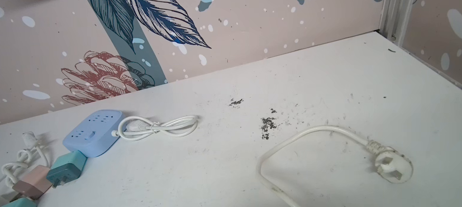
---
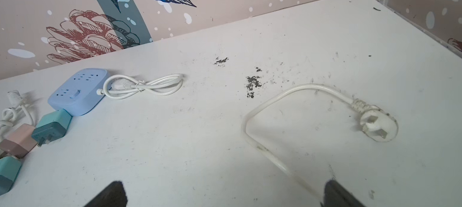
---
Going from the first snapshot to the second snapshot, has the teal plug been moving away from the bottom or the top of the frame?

The bottom.

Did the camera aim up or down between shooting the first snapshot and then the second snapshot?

Down.

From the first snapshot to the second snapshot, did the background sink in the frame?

No.

